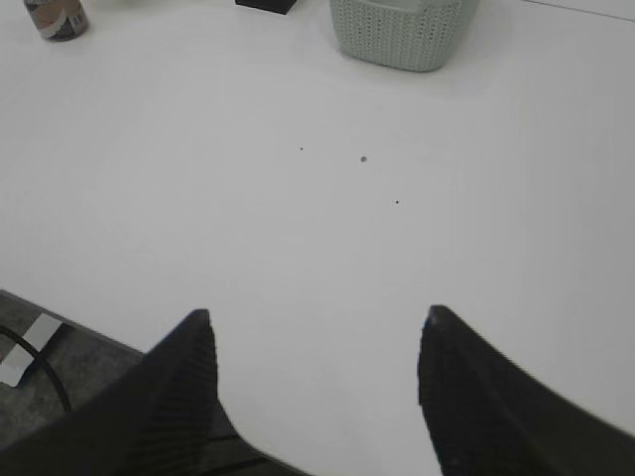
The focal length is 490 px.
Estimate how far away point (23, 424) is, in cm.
103.8
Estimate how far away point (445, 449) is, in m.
0.101
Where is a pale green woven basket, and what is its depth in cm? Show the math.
Pixel: (413, 35)
Opposite edges: (336, 36), (462, 36)
Apparent size = 462 - 336 = 126 px
Actual size ~ 13.2 cm
Depth = focal length * actual size / apparent size = 490 * 13.2 / 126 = 51.3 cm
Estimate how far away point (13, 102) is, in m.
0.519
